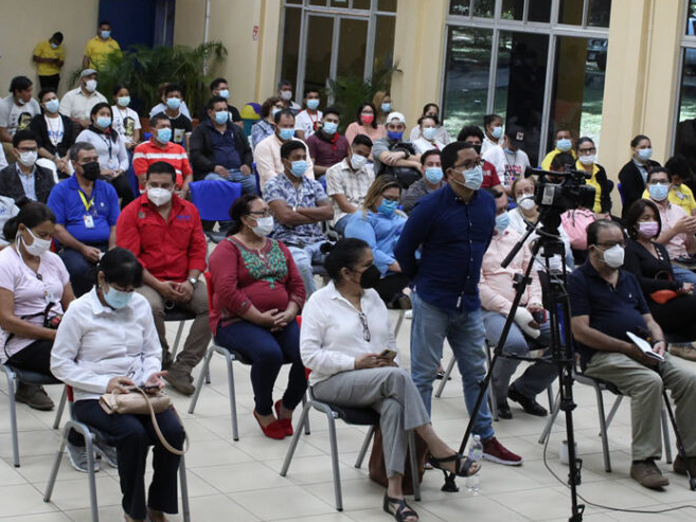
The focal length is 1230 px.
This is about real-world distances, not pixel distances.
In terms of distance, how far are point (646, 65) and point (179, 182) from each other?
5718mm

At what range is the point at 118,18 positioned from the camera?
2036cm

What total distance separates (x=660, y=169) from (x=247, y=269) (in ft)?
13.9

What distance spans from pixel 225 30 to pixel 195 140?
7415mm

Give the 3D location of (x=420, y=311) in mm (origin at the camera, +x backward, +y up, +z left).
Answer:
(-6287, -260, -368)

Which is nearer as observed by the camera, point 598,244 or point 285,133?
point 598,244

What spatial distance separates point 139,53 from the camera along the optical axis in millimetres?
18444

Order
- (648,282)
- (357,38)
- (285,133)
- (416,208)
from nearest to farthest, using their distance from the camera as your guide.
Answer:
(416,208)
(648,282)
(285,133)
(357,38)

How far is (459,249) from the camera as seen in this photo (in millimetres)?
6198

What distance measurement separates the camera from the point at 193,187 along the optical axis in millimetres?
9749

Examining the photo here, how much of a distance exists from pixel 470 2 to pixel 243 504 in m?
12.0

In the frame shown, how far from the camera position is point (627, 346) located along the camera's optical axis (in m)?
6.62

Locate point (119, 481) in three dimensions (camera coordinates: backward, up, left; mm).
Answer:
(-5847, -1056, 1096)

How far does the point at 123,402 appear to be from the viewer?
523cm

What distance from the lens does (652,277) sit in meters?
8.30

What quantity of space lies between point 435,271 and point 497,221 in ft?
5.38

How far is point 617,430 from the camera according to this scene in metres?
7.42

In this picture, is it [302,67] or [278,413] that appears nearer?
[278,413]

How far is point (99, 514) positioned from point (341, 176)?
17.9ft

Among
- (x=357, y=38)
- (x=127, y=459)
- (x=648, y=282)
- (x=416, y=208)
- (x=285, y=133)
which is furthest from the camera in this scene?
(x=357, y=38)

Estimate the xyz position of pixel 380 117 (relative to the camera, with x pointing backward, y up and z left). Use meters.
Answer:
(-16.33, 1.92, -0.44)

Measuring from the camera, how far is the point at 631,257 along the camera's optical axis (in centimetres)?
831

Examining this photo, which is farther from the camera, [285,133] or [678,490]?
[285,133]
